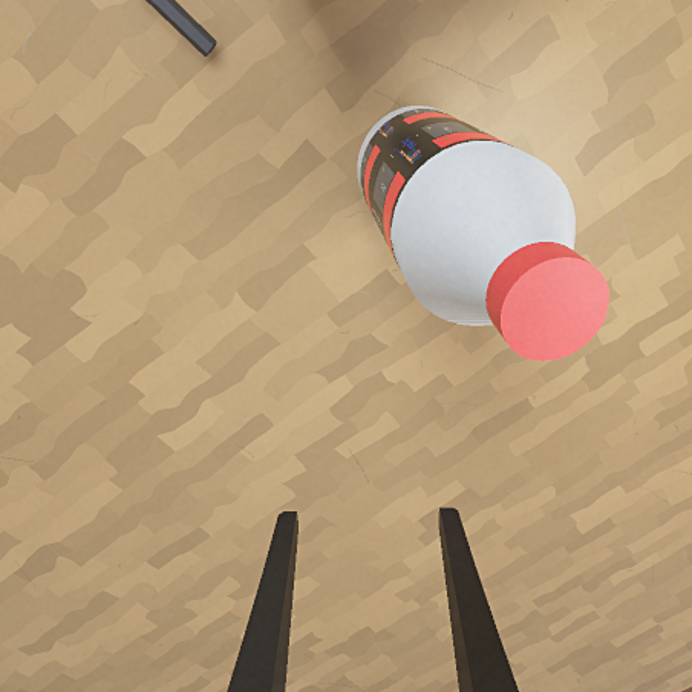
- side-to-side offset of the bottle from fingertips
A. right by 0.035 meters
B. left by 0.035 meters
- A.
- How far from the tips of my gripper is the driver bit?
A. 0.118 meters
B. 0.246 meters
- B.
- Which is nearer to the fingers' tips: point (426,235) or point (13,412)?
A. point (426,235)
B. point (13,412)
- A.
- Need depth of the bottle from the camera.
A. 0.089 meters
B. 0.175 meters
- B.
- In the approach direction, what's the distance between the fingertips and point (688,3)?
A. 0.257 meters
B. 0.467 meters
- A.
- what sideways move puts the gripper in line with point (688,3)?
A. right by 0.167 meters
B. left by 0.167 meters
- A.
